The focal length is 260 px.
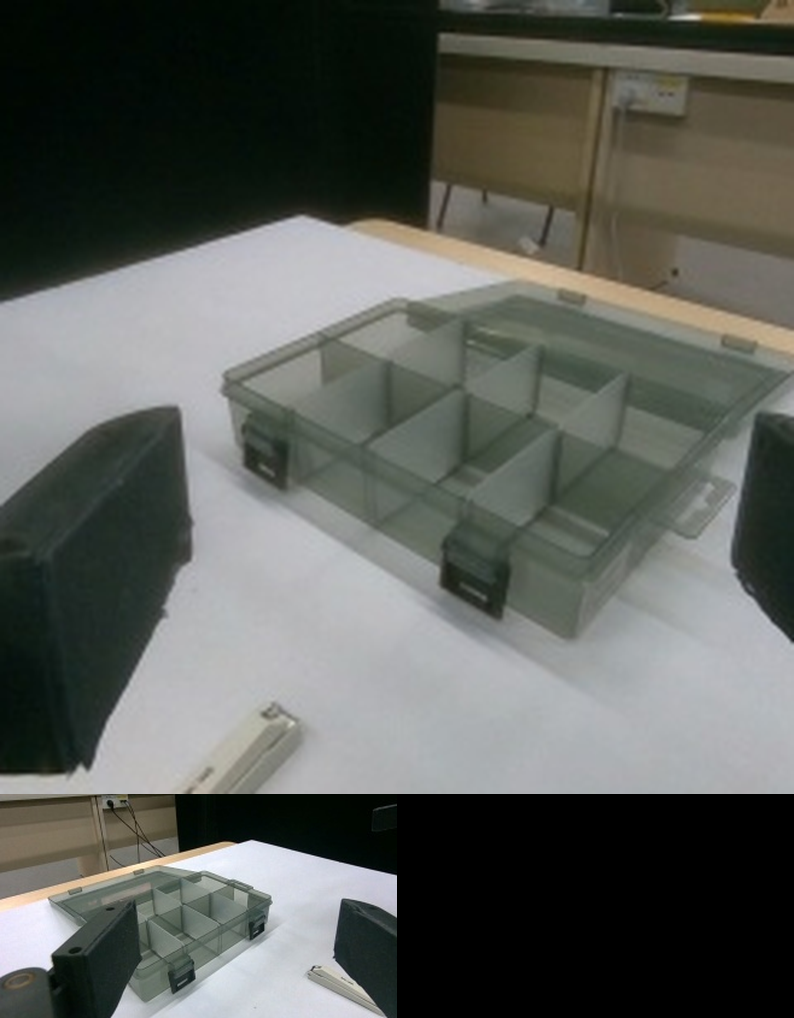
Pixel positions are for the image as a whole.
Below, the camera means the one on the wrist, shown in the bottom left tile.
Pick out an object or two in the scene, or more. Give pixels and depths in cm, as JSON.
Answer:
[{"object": "nail clipper", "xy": [339, 982], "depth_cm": 25.7}]

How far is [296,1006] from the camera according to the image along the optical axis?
0.769 feet

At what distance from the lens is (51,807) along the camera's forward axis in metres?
1.038

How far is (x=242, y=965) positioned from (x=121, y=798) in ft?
3.523

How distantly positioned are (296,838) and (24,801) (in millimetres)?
1010

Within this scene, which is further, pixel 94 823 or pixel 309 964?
pixel 94 823

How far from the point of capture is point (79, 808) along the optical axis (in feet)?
3.558

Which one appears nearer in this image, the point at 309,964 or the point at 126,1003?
the point at 126,1003

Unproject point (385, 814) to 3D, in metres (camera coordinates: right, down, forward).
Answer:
(0.196, -0.097, 0.255)

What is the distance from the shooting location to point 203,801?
3.681 ft

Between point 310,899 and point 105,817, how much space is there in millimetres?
991

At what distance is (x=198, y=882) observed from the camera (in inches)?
16.27

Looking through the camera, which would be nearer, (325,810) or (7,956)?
(7,956)

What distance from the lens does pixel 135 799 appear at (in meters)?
1.180

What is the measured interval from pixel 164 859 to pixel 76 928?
342 millimetres

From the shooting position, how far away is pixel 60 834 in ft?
3.576

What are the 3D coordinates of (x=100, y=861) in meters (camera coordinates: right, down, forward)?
(-0.438, -0.205, 1.207)

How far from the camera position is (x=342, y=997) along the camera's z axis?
24.1cm
